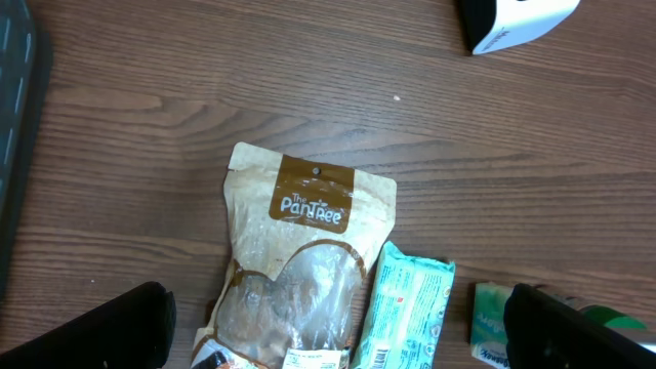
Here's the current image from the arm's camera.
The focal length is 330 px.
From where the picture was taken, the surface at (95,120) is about 28.3 centimeters away.
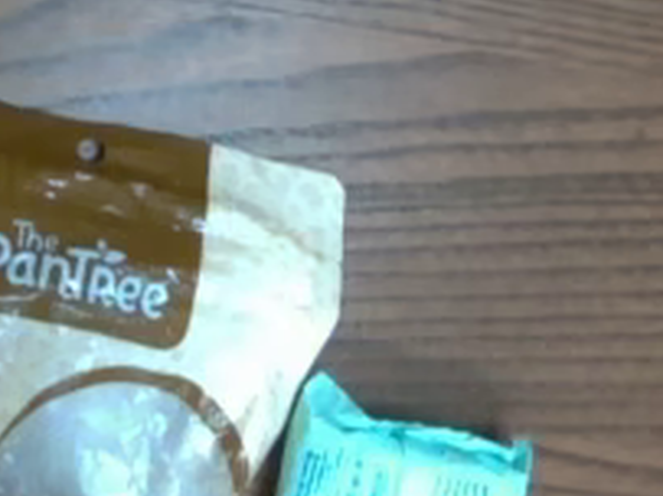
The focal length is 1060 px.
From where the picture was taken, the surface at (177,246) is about 29.6 centimeters away.
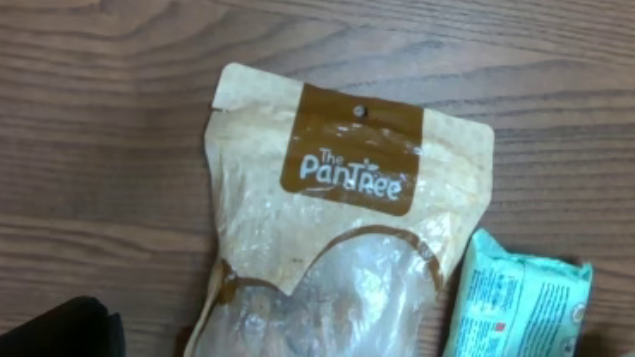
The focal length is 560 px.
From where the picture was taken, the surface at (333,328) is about 28.9 centimeters away.
